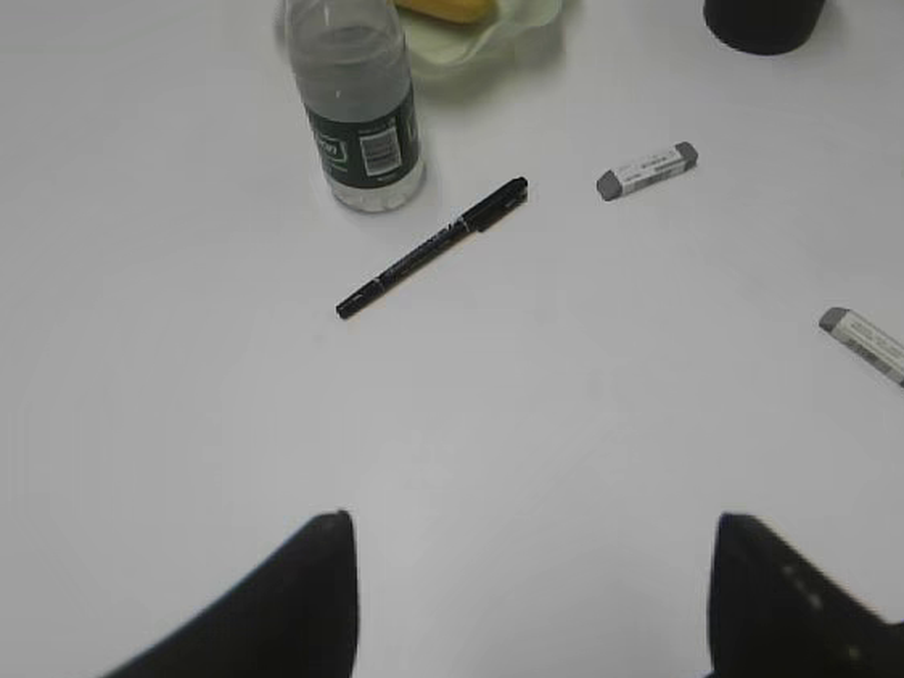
[request] If a person looks straight into the lens, is the eraser at (895, 361) on their left side relative to the black pen at (509, 194)?
A: no
B: yes
[reply] B: yes
[request] Sweeping the gripper from the image's right edge toward its left edge, which object does it meet first, the eraser at (895, 361) or the black pen at (509, 194)?
A: the eraser
B: the black pen
[reply] A: the eraser
